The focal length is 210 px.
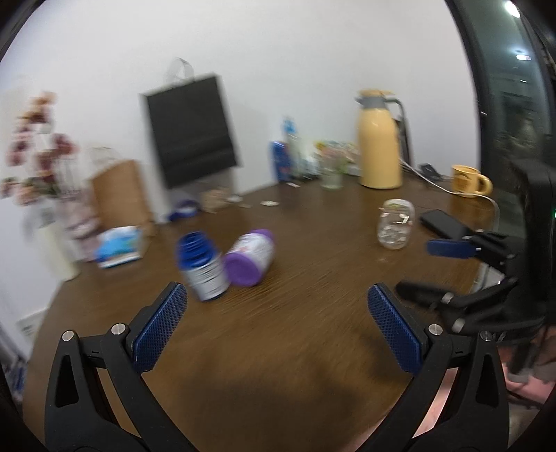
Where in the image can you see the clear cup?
(396,224)

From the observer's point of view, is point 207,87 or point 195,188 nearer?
point 207,87

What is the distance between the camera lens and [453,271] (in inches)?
9.43

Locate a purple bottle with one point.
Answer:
[248,257]

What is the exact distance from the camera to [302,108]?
84.8cm

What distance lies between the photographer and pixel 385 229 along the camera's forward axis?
0.328 metres

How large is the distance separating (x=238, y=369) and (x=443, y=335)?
0.694ft

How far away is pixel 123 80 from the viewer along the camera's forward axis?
47.7 centimetres

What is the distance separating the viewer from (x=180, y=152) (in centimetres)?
57.6

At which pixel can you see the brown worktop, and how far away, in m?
(313, 285), 0.302 m

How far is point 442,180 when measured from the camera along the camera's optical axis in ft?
1.886

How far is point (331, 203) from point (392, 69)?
1.286 meters

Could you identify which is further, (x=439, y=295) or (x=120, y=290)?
(x=120, y=290)

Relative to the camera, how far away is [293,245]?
0.418 m

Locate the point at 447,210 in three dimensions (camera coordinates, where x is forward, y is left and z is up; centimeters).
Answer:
(40.8, -42.7, 2.9)

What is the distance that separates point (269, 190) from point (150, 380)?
72.6 cm

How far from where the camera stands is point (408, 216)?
0.320m

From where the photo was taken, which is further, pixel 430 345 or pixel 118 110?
pixel 118 110

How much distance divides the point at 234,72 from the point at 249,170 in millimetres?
411

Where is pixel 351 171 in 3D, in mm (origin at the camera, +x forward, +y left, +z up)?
(802, -301, 202)
